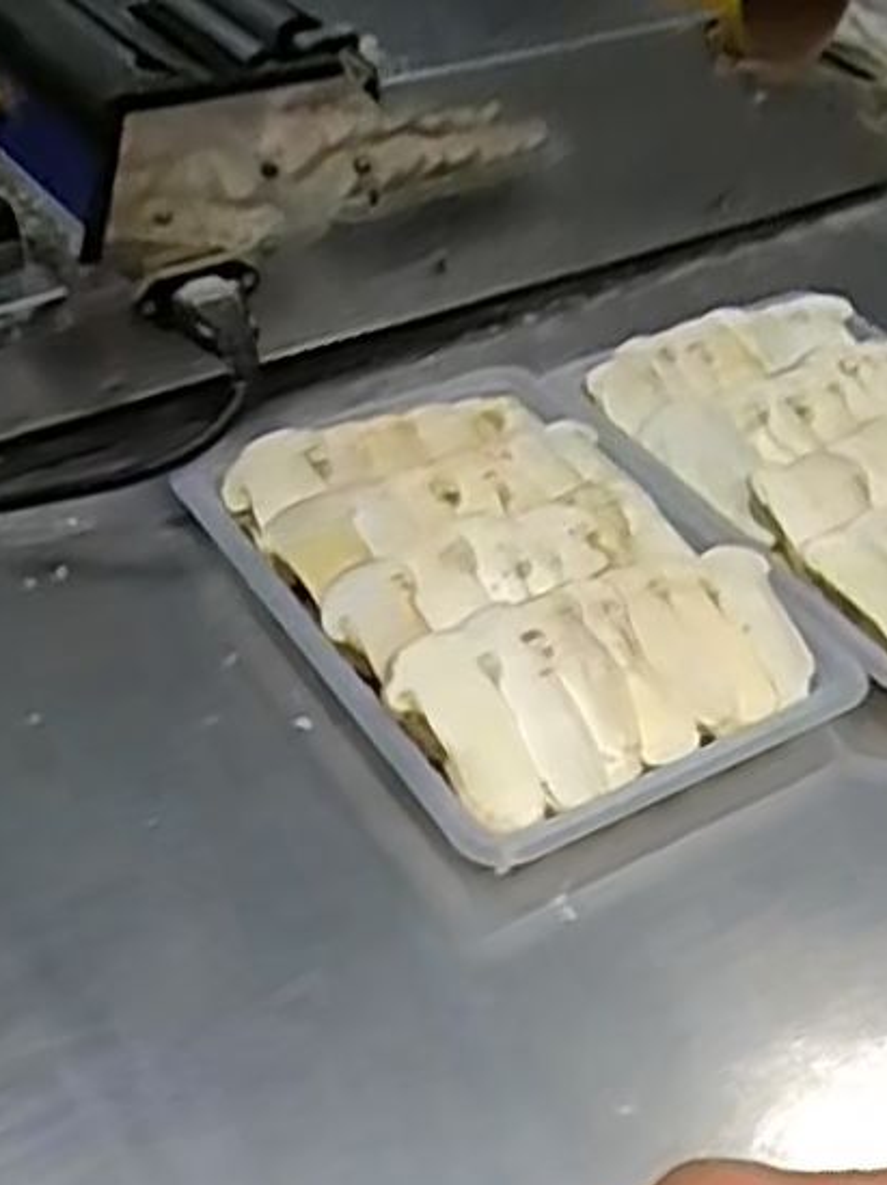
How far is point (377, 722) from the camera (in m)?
0.451
